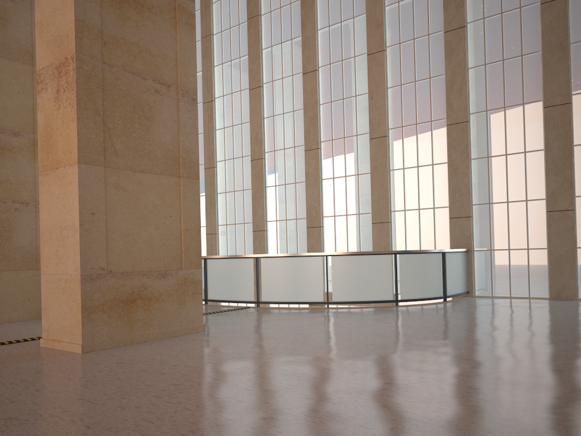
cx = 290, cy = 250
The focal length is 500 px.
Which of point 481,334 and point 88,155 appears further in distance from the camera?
point 481,334

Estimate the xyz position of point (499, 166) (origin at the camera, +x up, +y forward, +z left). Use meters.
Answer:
(3.01, 17.92, -7.46)

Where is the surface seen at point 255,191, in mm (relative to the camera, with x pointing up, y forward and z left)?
(2913, 24661, 1714)

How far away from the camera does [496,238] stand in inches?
708

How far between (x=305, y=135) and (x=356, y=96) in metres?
2.89

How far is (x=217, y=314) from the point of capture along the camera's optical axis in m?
15.1

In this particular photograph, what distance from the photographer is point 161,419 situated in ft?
17.5

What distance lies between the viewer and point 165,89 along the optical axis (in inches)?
434

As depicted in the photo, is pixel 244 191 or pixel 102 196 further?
pixel 244 191

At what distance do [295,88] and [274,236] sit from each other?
695cm

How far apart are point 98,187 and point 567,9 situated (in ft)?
52.3

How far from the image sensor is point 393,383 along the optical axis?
258 inches

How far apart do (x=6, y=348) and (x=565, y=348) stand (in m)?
10.5

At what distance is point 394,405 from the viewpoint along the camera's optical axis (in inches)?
221

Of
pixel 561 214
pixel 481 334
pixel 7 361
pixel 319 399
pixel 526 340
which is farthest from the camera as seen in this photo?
pixel 561 214

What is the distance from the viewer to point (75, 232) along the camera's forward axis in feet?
30.8

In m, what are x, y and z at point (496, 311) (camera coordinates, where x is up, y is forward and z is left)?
(-1.68, 13.94, -5.73)

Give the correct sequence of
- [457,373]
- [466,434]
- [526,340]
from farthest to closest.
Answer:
[526,340] → [457,373] → [466,434]

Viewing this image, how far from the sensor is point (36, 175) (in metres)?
15.3

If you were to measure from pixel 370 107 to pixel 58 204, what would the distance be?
47.5 feet

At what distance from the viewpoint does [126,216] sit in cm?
1014

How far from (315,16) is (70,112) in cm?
1608

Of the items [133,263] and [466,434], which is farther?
[133,263]
